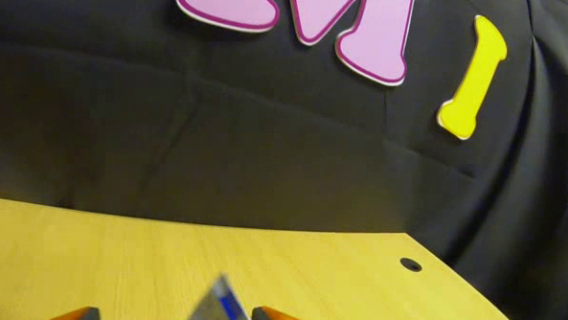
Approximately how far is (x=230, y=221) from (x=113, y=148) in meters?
0.233

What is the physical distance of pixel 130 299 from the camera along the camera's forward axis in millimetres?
269

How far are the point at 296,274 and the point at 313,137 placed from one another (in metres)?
0.227

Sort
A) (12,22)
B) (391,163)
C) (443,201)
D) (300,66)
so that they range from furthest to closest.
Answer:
(443,201)
(391,163)
(300,66)
(12,22)

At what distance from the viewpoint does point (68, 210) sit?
36.0cm

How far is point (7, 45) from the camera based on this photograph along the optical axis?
0.694 feet

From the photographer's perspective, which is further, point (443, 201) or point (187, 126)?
point (443, 201)

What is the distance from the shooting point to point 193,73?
325 mm

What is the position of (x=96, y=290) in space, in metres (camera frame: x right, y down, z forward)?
(-0.193, 0.164, 0.257)

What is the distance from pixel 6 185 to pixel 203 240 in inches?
12.20

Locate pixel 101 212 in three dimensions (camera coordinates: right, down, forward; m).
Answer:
(-0.259, 0.086, 0.377)

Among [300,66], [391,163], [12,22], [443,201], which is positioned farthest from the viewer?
[443,201]

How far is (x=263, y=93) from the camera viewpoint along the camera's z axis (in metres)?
0.372

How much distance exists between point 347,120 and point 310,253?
25.4 centimetres

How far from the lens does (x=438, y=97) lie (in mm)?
495

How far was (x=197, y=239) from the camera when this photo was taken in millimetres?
430

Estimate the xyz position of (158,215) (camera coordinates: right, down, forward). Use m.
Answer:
(-0.182, 0.093, 0.416)

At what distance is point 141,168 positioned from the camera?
0.359 meters

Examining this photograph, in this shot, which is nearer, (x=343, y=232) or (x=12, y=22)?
(x=12, y=22)

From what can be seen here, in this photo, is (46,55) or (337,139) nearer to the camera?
(46,55)

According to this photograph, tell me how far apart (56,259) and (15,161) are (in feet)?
0.515

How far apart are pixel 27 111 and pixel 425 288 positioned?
716 mm

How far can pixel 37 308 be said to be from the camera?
19.4 cm
